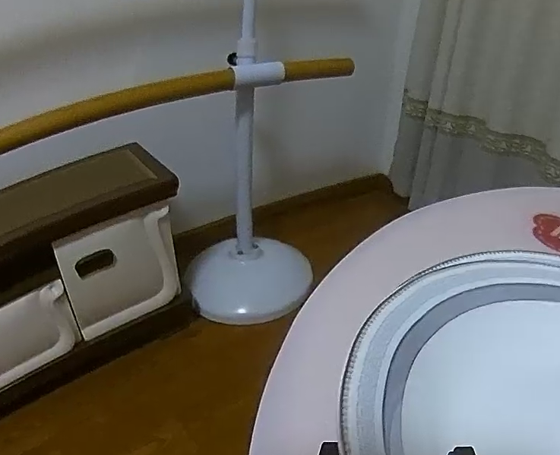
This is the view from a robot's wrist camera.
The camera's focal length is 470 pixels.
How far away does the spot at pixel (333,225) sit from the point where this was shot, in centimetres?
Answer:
185.7 centimetres or so.
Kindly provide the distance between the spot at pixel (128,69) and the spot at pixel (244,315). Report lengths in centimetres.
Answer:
About 81.3 centimetres apart.
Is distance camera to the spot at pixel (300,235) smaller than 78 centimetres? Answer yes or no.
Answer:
No
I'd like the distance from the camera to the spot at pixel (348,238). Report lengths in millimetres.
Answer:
Roughly 1783 millimetres from the viewpoint.
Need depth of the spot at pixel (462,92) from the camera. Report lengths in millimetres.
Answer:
That's 1742 millimetres.
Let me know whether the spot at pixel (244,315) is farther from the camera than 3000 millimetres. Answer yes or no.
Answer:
No
